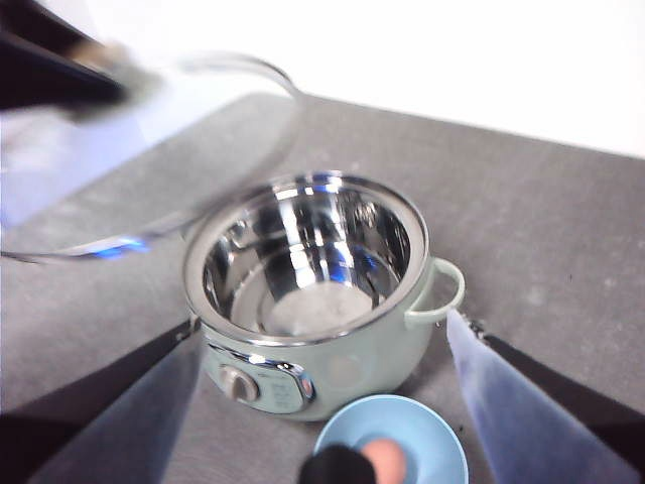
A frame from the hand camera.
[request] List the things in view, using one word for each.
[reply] Cooker, lid, bowl, egg, gripper, table
[request] what's the real distance the spot at (607, 378) to the spot at (98, 298)
Use mm.
[reply] 605 millimetres
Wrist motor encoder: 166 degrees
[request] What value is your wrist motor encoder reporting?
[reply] My wrist motor encoder is reporting 166 degrees.
[request] Tell me how far it is between the spot at (216, 410) and the egg at (384, 459). Use mm.
[reply] 186 millimetres
[request] Looking at this photo, what's the depth of the spot at (629, 301) in mm?
[reply] 503 millimetres
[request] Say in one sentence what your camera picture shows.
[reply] The picture shows an open, empty electric cooker on a grey surface, with its see-through lid held up to one side and a blue bowl containing an egg-like object in front of my gripper.
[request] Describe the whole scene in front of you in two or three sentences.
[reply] A pale green electric cooker with a shiny, empty metal pot sits on a grey surface, with a light blue bowl holding a rounded pinkish-orange object in front of it. A clear lid with a metal rim is raised at the upper left, next to something dark and blurry. Parts of my gripper show along the bottom of the view, and the background behind the surface is white.
